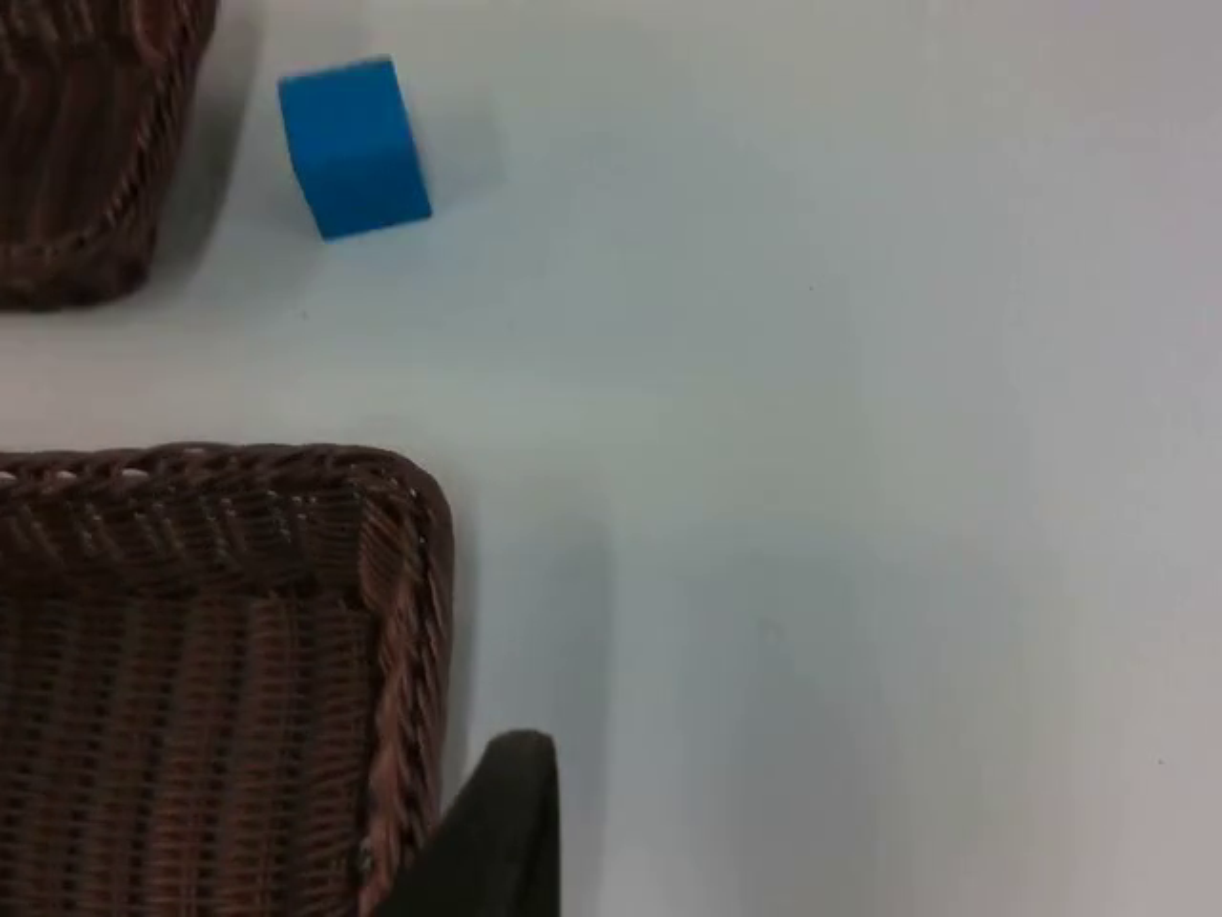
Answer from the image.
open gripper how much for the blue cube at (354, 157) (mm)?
roughly 49 millimetres
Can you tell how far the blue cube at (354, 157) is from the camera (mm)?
roughly 471 millimetres
